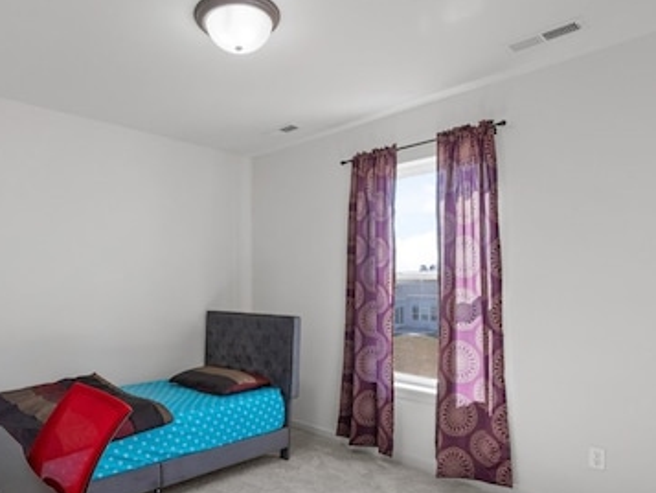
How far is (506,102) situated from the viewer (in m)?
3.40

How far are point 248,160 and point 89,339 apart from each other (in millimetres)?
2413

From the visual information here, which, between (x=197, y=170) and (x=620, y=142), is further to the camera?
(x=197, y=170)

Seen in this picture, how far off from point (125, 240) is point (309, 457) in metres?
2.31

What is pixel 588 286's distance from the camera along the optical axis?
3020 mm

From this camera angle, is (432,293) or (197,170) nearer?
(432,293)

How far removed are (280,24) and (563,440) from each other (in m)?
2.78

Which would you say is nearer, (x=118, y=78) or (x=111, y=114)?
(x=118, y=78)

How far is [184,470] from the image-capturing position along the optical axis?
2.81 metres

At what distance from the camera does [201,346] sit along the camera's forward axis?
4.47 meters

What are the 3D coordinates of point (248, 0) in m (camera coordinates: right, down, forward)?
(-0.38, -1.09, 2.27)

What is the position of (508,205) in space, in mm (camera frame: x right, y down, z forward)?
(1077, -238, 3339)

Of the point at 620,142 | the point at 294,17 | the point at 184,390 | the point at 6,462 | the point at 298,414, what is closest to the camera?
the point at 6,462

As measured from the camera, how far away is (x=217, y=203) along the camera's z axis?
4.71 meters

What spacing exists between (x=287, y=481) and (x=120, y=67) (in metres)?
2.85

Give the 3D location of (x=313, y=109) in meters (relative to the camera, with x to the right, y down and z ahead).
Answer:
(-0.15, -1.01, 3.81)

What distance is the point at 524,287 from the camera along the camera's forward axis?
3.23 meters

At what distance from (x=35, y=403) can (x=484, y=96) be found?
3454 millimetres

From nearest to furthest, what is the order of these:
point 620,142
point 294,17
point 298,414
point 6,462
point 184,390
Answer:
1. point 6,462
2. point 294,17
3. point 620,142
4. point 184,390
5. point 298,414

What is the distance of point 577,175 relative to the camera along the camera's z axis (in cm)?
311

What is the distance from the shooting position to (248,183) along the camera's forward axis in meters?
5.02

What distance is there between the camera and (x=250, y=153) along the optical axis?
497 cm

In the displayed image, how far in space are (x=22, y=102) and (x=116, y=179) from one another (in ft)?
2.89
